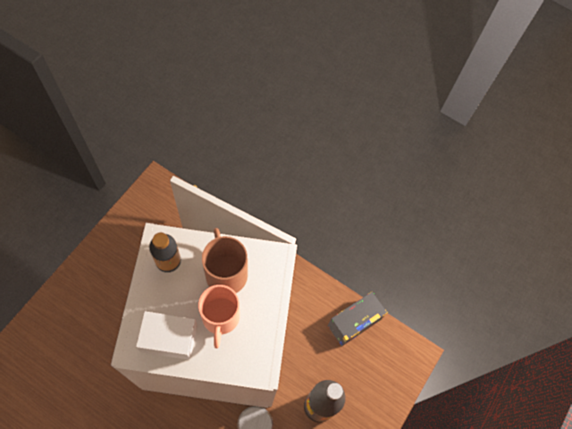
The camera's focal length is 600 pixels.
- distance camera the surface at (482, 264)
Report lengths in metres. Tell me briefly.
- I'd say 2.60 meters.
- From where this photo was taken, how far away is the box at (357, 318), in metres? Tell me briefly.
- The camera is 1.48 meters from the box at (357, 318).
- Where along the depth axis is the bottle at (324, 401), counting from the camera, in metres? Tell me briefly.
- Looks like 1.25 meters.
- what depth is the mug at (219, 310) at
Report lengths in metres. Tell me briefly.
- Roughly 1.21 meters.
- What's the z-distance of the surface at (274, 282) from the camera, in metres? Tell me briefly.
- It's 1.25 meters away.
